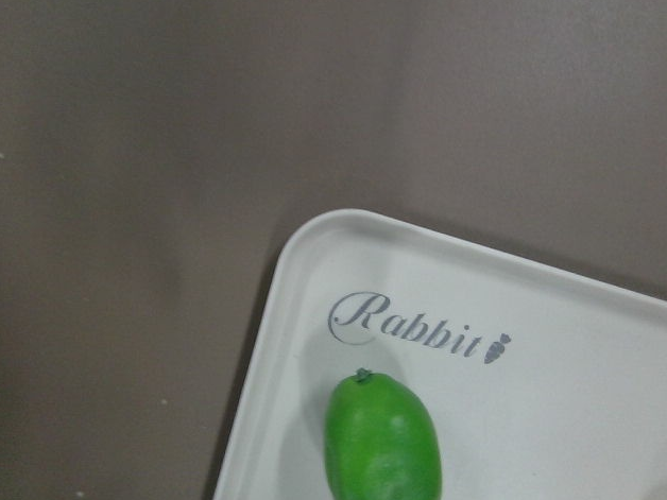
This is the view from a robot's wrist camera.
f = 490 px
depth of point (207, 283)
~23.7 cm.
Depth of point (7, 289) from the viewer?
~23.5 cm.
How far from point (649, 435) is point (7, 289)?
~32.2 cm.
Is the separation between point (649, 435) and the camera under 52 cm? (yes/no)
Yes.
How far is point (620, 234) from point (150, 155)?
~23.0 cm.
